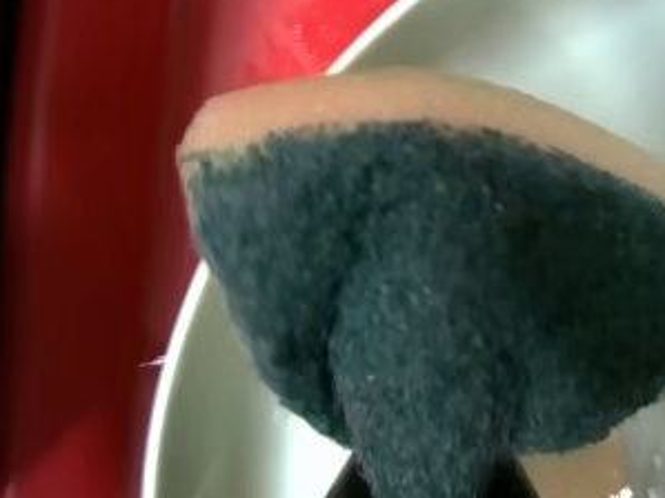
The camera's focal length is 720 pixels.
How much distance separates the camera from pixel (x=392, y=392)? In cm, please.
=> 7.0 cm
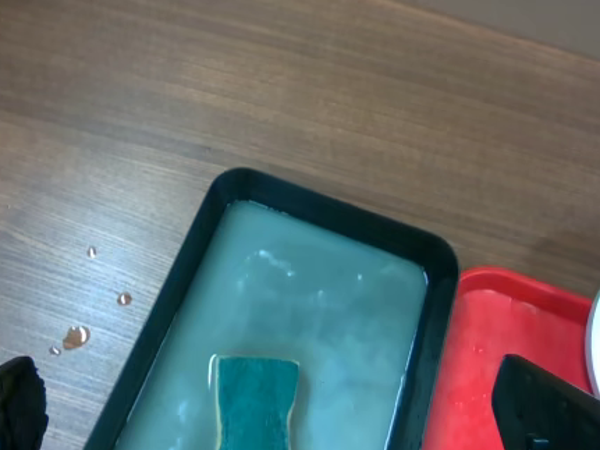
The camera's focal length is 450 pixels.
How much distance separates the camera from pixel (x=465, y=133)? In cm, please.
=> 42.6 cm
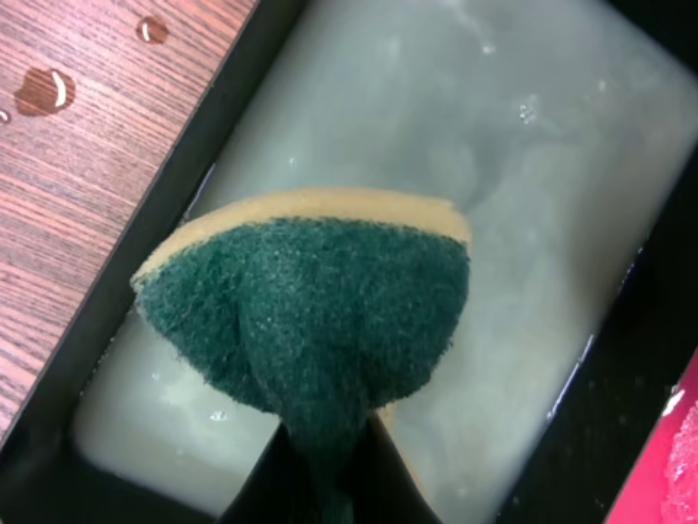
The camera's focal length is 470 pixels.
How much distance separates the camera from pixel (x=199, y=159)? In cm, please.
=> 15.0 cm
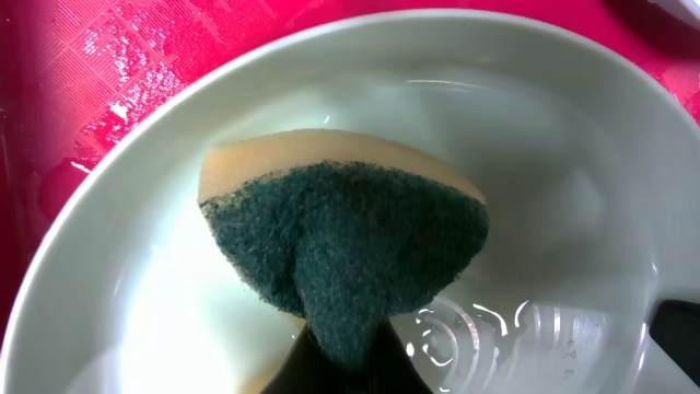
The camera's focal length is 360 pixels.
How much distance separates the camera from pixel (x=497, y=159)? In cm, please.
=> 9.9 cm
